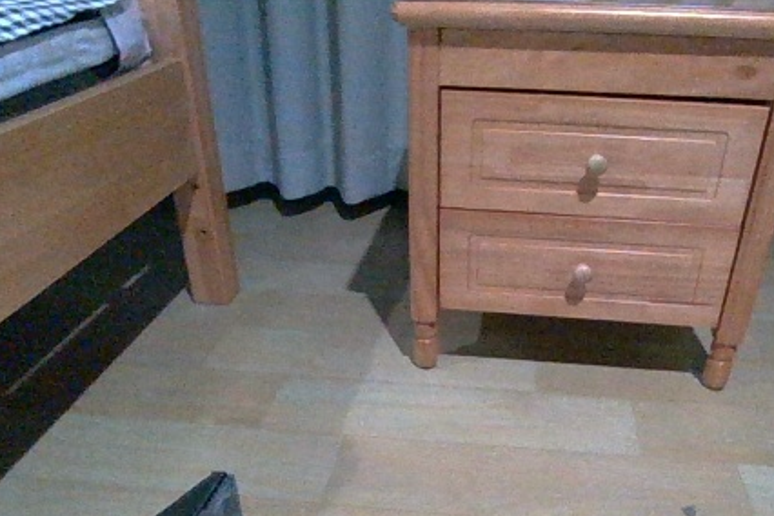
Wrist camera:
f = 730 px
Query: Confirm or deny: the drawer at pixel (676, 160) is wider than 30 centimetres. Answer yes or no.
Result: No.
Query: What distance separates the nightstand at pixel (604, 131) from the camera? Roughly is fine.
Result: About 81 centimetres.
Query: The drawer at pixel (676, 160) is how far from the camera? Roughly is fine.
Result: 82 centimetres or so.
